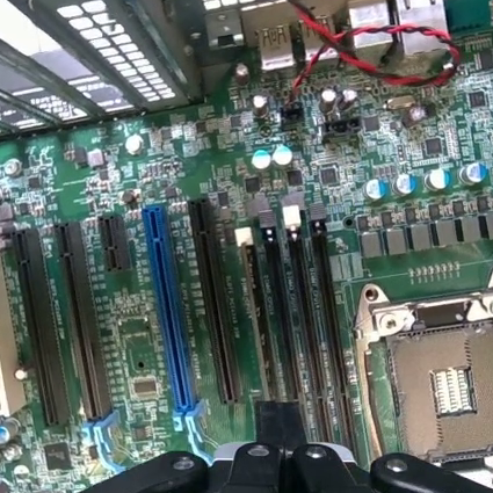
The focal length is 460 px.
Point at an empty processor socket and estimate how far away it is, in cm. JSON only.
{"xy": [447, 389], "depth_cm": 19.8}
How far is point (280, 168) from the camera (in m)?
0.201
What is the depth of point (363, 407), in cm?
20.1
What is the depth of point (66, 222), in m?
0.201
